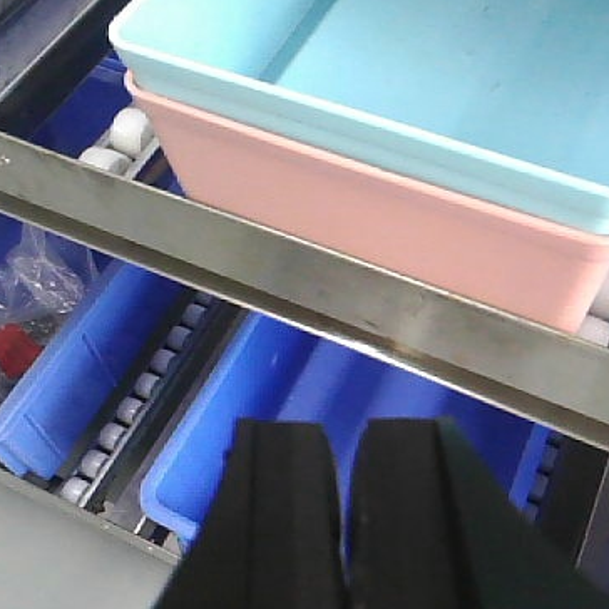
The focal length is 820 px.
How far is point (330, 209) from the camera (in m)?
0.392
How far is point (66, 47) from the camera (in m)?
0.512
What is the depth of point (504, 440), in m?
0.869
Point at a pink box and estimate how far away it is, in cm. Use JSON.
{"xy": [539, 270], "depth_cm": 34.7}
